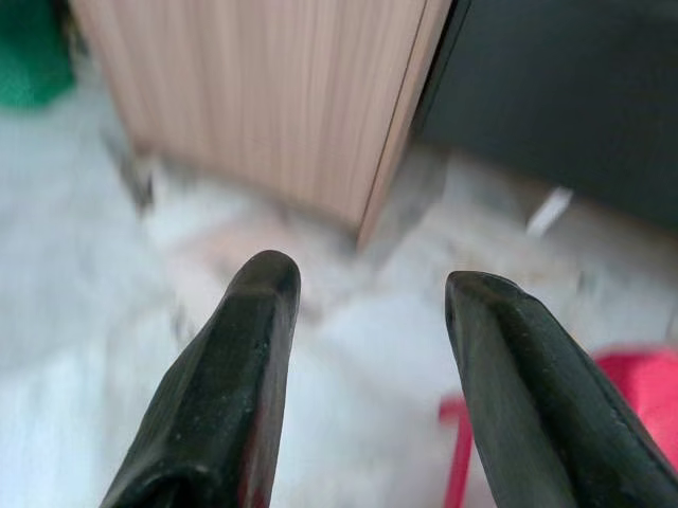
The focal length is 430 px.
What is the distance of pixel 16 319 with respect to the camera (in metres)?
0.790

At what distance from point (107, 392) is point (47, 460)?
0.123 metres

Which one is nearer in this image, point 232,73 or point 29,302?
point 232,73

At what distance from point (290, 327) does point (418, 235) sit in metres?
0.939

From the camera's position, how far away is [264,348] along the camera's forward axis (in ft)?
0.210

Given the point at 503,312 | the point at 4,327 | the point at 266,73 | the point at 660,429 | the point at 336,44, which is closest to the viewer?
the point at 503,312

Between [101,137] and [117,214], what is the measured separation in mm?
241

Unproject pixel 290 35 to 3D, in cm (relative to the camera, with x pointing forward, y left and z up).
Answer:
(61.2, 7.4, 31.1)

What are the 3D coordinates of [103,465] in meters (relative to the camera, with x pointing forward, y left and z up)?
(0.681, 0.380, -0.336)

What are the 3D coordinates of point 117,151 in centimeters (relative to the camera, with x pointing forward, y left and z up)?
(101.1, 53.1, 24.0)

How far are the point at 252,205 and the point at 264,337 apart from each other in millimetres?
948

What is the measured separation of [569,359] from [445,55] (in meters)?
0.760

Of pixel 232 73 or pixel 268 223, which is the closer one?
pixel 232 73

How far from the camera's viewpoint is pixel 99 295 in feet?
2.720

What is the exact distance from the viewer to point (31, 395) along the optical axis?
28.49 inches

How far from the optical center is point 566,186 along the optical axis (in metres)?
0.842

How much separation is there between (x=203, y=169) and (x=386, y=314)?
1.779ft

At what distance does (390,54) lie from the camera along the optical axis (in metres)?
0.580

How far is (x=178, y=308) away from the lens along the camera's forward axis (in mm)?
836

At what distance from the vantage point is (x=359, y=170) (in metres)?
0.773

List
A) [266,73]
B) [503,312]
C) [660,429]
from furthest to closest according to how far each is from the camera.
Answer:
[266,73] > [660,429] > [503,312]

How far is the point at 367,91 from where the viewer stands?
0.639 m
